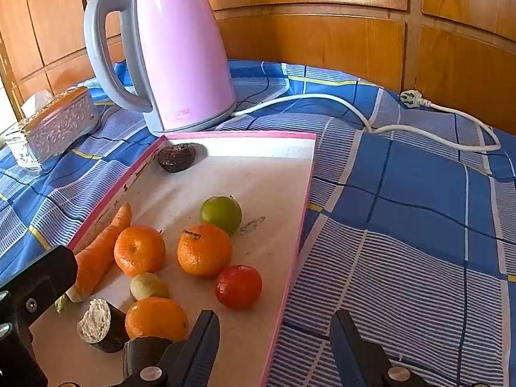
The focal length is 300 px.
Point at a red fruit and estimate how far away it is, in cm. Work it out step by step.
Location: (238, 285)
Opposite edges: (214, 287), (262, 287)
Size in pixels = 262 - 214 = 48 px
Real size ~ 3.0 cm
Depth = focal length * real size / size in pixels = 300 * 3.0 / 48 = 18.8 cm
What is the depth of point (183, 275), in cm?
21.6
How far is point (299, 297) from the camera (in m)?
0.199
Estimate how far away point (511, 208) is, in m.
0.250
